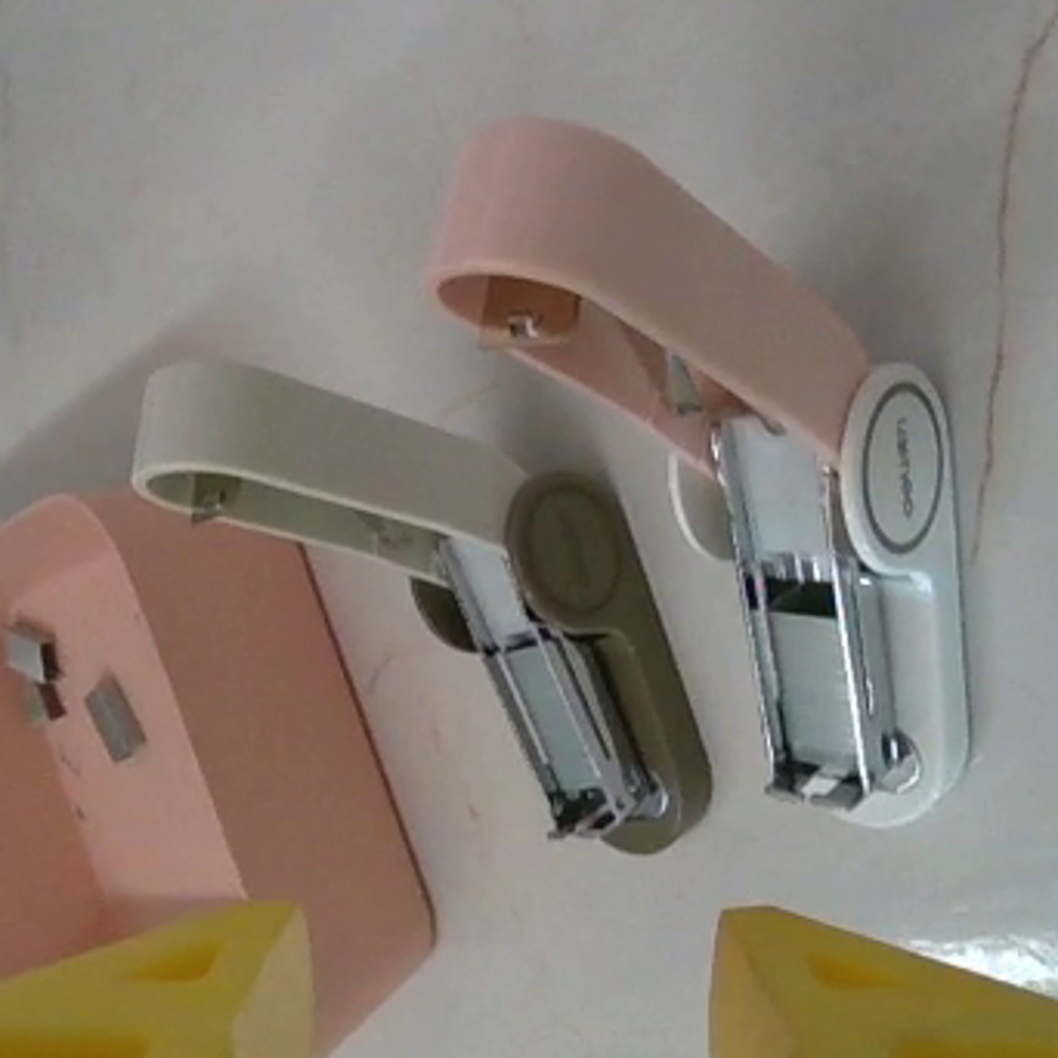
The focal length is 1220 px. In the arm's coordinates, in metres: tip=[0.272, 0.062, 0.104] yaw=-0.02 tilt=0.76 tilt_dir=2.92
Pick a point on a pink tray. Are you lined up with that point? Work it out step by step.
Pink tray: pixel (249, 793)
Going straight down, the gripper lands at: (998, 613)
Offset right in the picture ≈ -0.121 m
Offset up in the picture ≈ -0.062 m
Picture right, in the arm's axes = (cos(yaw), sin(yaw)) = (cos(-0.02), sin(-0.02)) = (1.000, -0.020)
Picture up, in the arm's axes = (-sin(yaw), cos(yaw)) = (0.020, 1.000)
Move = offset right · picture right + offset up · picture up = -0.121 · (1.000, -0.020) + (-0.062) · (0.020, 1.000) = (-0.122, -0.060) m
Target = tip + move = (0.272, 0.062) + (-0.122, -0.060) = (0.150, 0.002) m
Length of the move = √((-0.122)² + (-0.060)²) = 0.136 m
Lined up (within 0.02 m)? 0.136 ≥ 0.02, so no
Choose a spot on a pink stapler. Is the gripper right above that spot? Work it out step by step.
Pink stapler: pixel (580, 258)
Going straight down, the gripper lands at: (998, 613)
Offset right in the picture ≈ -0.018 m
Offset up in the picture ≈ 0.050 m
Picture right, in the arm's axes = (cos(yaw), sin(yaw)) = (cos(-0.02), sin(-0.02)) = (1.000, -0.020)
Picture up, in the arm's axes = (-sin(yaw), cos(yaw)) = (0.020, 1.000)
Move = offset right · picture right + offset up · picture up = -0.018 · (1.000, -0.020) + 0.050 · (0.020, 1.000) = (-0.017, 0.050) m
Target = tip + move = (0.272, 0.062) + (-0.017, 0.050) = (0.255, 0.112) m
Length of the move = √((-0.017)² + 0.050²) = 0.053 m
Lined up (within 0.02 m)? 0.053 ≥ 0.02, so no
